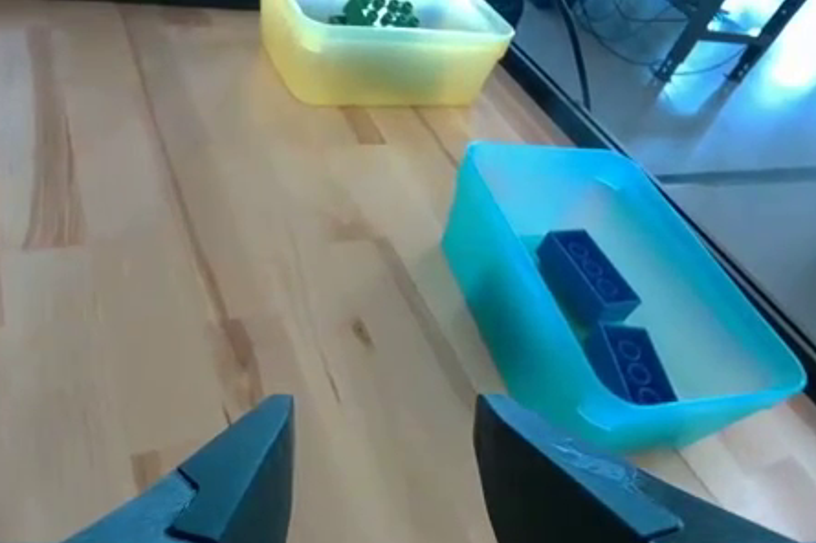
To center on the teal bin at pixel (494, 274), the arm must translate right.
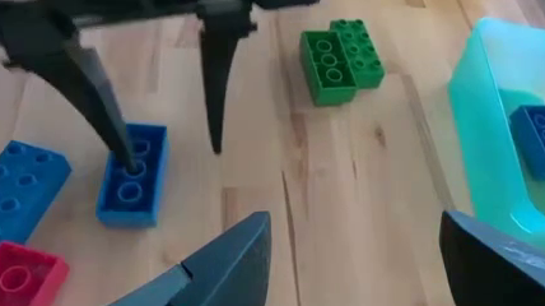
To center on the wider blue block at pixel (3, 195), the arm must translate left.
